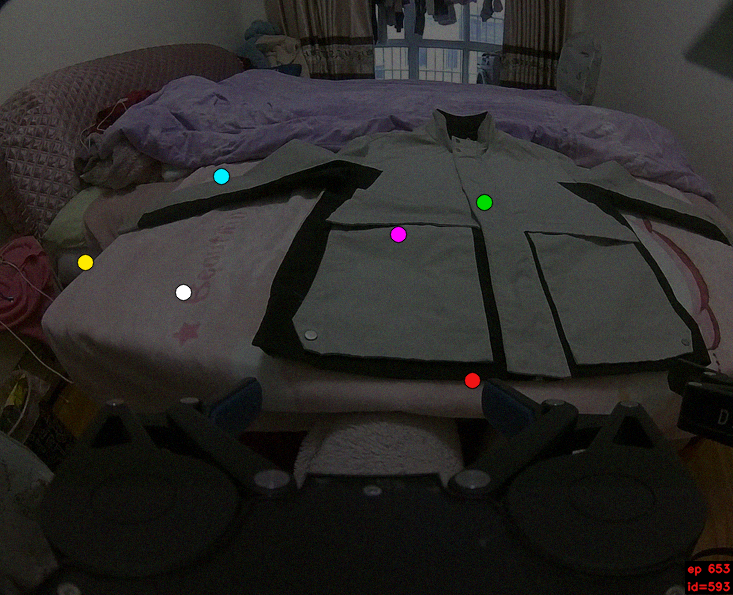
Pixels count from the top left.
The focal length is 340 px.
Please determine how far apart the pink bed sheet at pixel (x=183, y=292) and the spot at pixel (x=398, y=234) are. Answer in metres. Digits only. 0.305
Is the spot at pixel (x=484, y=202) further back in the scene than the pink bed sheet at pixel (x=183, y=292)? Yes
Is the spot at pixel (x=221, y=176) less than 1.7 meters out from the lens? Yes
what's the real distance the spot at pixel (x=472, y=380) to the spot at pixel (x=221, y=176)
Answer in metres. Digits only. 0.753
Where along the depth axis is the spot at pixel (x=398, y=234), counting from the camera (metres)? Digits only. 0.454
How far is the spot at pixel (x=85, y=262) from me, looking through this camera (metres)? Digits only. 0.678
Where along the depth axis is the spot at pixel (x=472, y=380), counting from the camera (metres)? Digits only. 0.271
